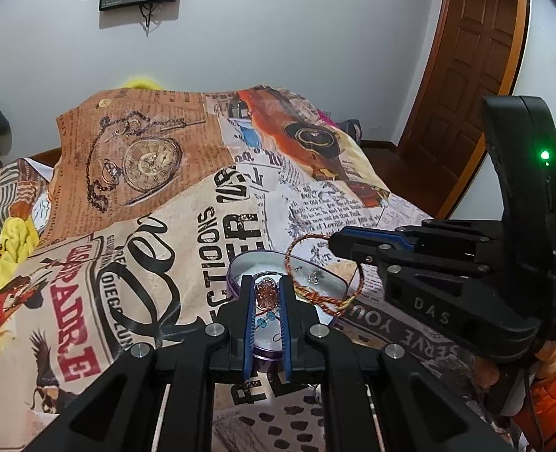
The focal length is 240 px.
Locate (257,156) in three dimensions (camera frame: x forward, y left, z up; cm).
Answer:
(42.0, 3.6, 12.4)

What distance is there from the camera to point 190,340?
7.2 cm

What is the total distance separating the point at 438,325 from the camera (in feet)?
0.258

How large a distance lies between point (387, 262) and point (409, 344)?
0.122m

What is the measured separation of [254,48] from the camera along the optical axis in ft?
3.567

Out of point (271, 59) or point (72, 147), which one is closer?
point (72, 147)

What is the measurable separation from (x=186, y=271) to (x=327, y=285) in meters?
0.127

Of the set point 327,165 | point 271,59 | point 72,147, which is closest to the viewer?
point 72,147

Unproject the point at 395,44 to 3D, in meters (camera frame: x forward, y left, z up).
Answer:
(1.309, -0.911, 1.363)

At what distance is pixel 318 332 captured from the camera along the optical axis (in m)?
0.078

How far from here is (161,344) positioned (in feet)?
0.538

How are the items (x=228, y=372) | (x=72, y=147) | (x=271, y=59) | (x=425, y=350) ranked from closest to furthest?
(x=228, y=372), (x=425, y=350), (x=72, y=147), (x=271, y=59)

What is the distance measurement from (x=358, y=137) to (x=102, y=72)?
5.239 feet

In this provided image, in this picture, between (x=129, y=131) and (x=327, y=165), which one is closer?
(x=129, y=131)

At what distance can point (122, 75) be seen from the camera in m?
0.884

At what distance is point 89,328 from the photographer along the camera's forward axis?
149 mm

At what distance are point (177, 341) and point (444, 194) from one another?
6.765ft

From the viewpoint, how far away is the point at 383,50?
1323 mm

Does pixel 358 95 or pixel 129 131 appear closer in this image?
pixel 129 131

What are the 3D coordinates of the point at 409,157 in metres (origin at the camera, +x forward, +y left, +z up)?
(1.886, -1.177, 0.604)

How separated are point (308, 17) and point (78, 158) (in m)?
1.392

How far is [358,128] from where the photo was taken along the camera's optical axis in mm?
1500

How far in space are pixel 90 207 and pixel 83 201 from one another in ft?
0.084
